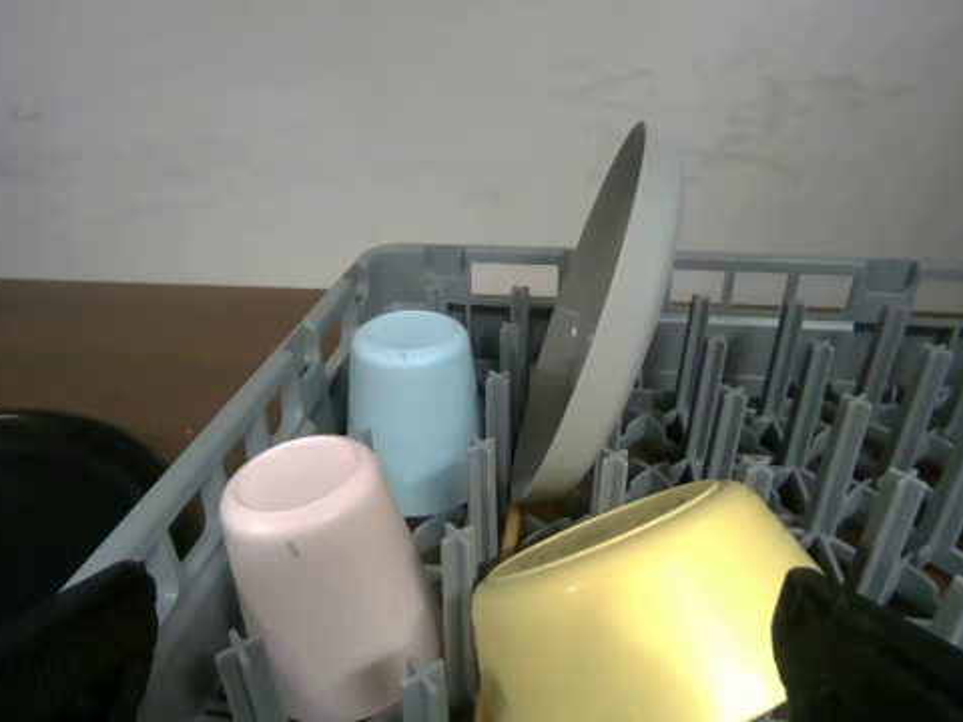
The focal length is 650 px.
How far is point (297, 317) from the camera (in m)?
0.60
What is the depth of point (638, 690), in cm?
16.5
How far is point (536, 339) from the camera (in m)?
0.43
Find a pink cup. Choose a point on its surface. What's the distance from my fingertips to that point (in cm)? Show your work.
Where the fingertips would meet: pixel (460, 598), depth ≈ 9.5 cm
Pink cup: pixel (328, 568), depth ≈ 21.3 cm
Ahead = object depth - fingertip depth = 21.3 - 9.5 = 11.8 cm
Right of the fingertips ≈ -4.4 cm
Down from the fingertips ≈ 3.4 cm
Straight-line distance = √(ahead² + right² + down²) = √(11.8² + (-4.4)² + 3.4²) = 13.0 cm
